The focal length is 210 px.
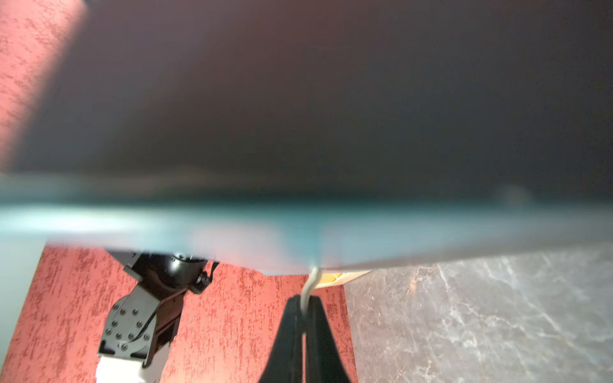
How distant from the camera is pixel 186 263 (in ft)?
0.865

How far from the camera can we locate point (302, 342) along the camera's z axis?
6.8 centimetres

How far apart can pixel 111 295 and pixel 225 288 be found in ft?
1.107

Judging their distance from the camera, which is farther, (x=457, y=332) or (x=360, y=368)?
(x=360, y=368)

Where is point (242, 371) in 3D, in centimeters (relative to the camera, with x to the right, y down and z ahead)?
(-16.2, 46.7, 58.3)

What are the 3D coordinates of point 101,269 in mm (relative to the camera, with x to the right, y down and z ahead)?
(-630, 240, 672)

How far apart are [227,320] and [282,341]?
26.74 inches

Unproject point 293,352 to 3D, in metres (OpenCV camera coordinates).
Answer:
(-0.002, 0.046, 0.064)

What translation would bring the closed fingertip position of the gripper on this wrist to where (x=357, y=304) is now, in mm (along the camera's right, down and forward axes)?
(128, 200, 400)

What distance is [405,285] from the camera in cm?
27.3

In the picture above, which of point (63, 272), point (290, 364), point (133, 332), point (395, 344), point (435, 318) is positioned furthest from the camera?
point (63, 272)

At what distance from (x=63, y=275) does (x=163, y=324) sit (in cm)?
69.4

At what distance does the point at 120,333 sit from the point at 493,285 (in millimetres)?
368

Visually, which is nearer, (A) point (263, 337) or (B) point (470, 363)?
(B) point (470, 363)

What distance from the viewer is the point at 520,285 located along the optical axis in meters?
0.133

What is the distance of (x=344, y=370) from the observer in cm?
5.9

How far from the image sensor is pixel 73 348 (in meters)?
0.590

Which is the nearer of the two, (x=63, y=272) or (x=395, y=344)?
(x=395, y=344)

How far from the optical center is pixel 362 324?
46.4cm

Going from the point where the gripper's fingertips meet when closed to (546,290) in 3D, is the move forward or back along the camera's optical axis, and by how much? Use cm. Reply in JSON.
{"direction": "forward", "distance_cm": 2.5}

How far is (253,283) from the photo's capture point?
2.197ft

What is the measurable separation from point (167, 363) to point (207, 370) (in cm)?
11.1

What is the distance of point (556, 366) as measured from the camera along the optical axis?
0.118 m

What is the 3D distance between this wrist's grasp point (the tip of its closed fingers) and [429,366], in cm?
23.7

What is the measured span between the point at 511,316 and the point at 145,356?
349mm

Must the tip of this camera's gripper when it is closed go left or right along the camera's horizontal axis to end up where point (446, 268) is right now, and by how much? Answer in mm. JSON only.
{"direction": "right", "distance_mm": 132}

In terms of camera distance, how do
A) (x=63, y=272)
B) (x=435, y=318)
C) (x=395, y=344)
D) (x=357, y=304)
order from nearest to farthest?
1. (x=435, y=318)
2. (x=395, y=344)
3. (x=357, y=304)
4. (x=63, y=272)
